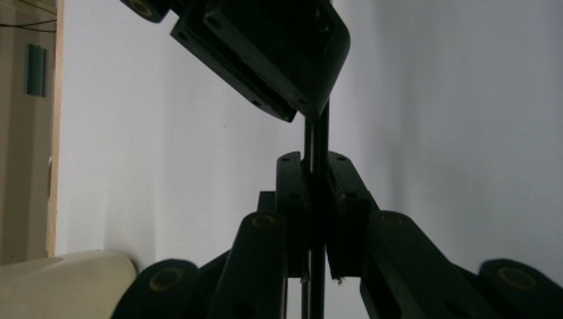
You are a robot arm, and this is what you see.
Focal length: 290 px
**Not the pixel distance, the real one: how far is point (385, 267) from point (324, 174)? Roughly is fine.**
37 mm

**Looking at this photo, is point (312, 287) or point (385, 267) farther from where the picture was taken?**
Point (312, 287)

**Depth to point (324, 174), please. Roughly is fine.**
92 mm

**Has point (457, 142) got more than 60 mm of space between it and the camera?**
Yes

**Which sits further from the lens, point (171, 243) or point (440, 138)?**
Point (171, 243)

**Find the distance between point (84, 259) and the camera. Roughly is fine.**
232 mm

